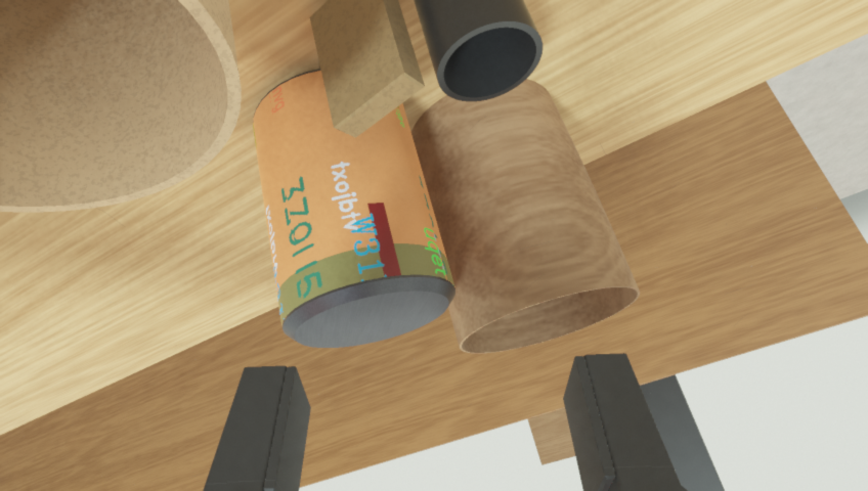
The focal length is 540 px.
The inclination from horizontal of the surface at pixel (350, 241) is 90 degrees.
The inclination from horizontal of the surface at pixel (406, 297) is 0 degrees.
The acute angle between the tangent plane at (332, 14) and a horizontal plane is 90 degrees.
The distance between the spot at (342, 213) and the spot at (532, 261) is 85 millimetres.
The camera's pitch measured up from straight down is 67 degrees.
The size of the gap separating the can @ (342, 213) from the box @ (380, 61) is 18 millimetres.
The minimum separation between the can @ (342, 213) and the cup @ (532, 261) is 9 millimetres.
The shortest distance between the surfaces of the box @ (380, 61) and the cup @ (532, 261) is 74 millimetres.
